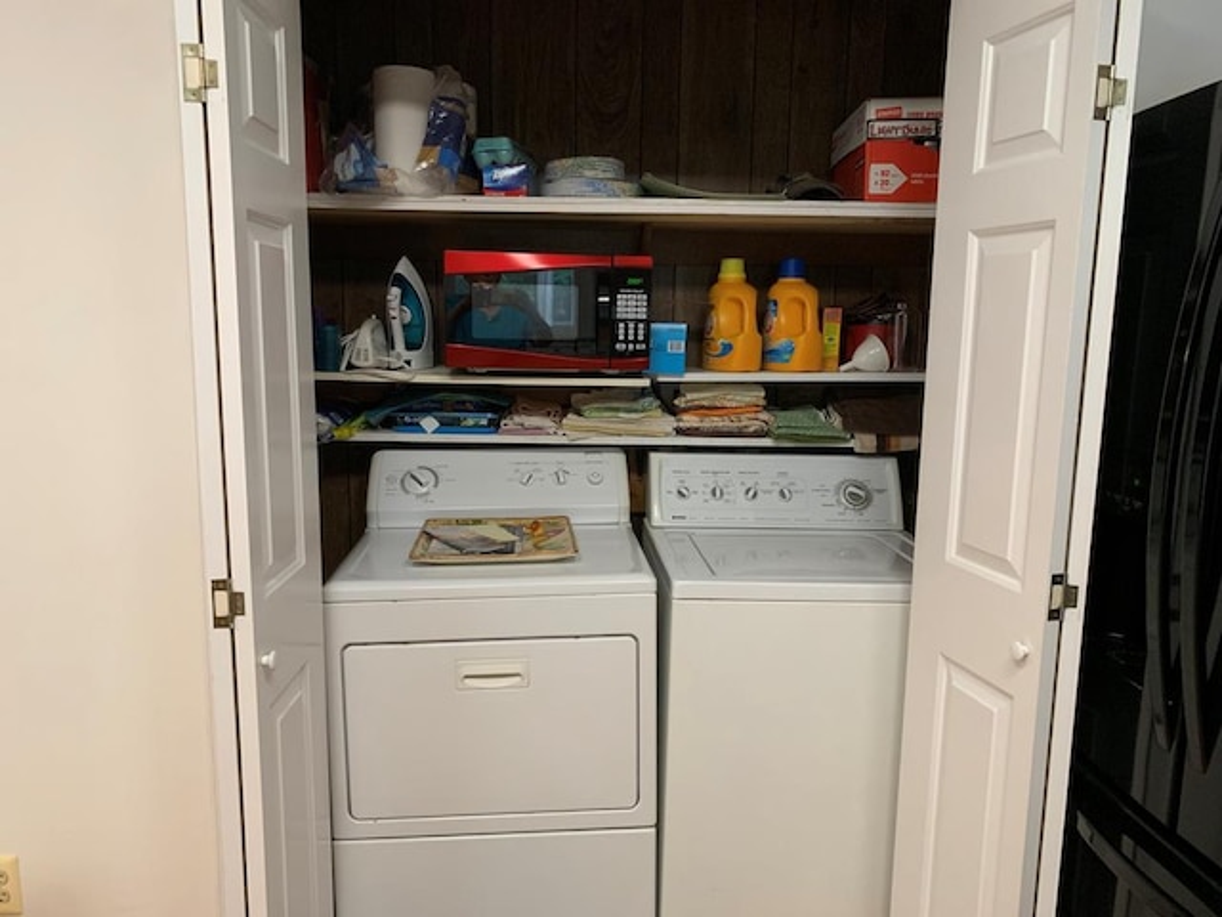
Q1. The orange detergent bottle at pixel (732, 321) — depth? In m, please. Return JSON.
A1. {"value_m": 2.73}

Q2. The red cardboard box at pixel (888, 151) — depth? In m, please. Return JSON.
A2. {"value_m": 2.54}

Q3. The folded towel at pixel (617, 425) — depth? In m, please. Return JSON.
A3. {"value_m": 2.74}

